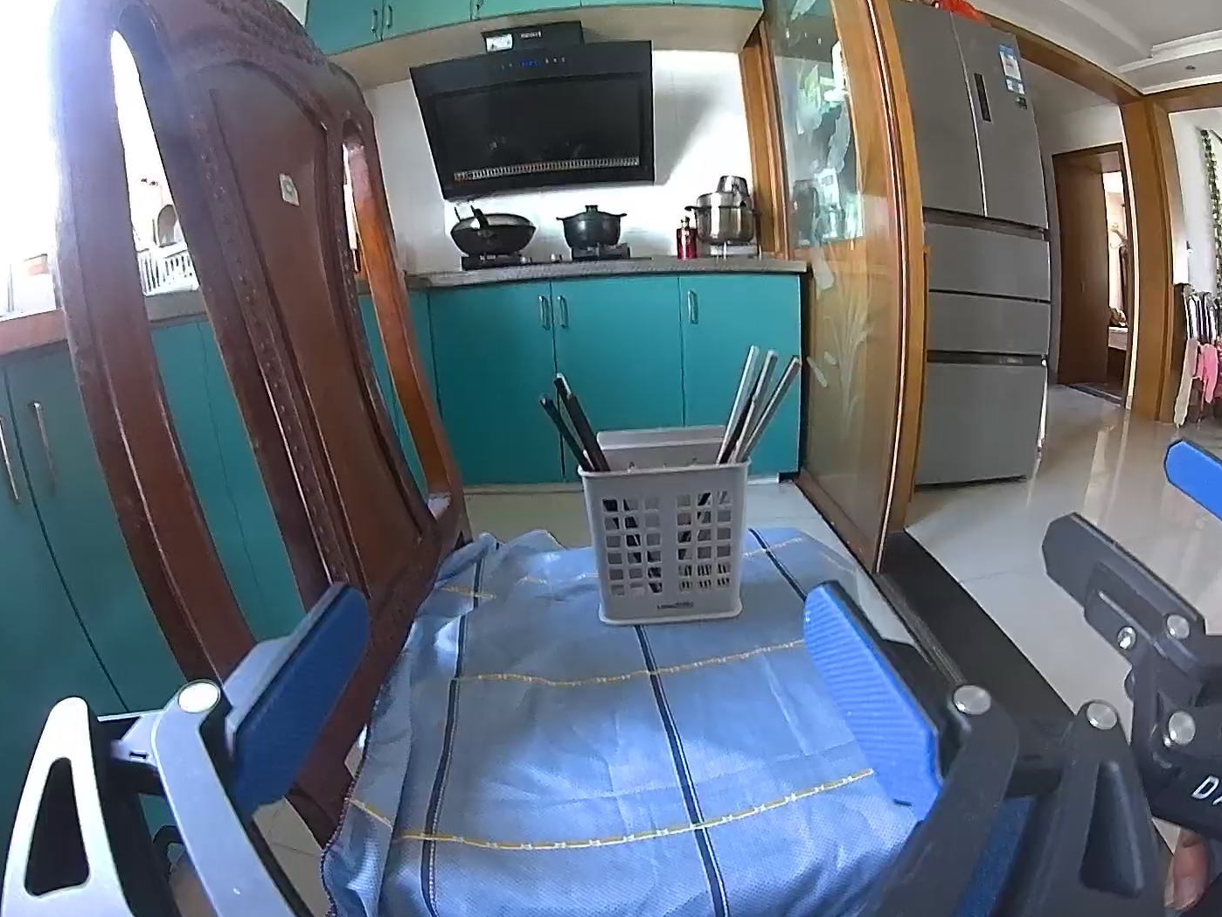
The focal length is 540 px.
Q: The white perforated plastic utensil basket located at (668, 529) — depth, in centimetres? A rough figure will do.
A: 45 centimetres
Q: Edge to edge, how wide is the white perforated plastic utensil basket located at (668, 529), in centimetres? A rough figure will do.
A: 13 centimetres
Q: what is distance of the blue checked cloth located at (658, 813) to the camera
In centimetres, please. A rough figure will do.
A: 27 centimetres
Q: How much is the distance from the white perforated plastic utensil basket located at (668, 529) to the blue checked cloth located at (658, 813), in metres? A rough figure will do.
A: 0.24 metres
